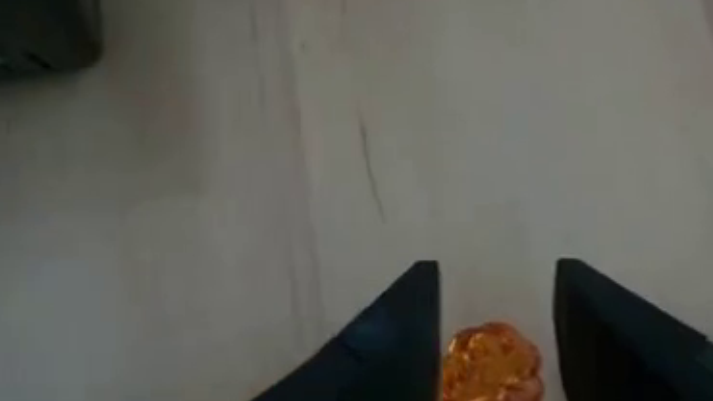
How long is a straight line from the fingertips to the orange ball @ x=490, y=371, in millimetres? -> around 20mm
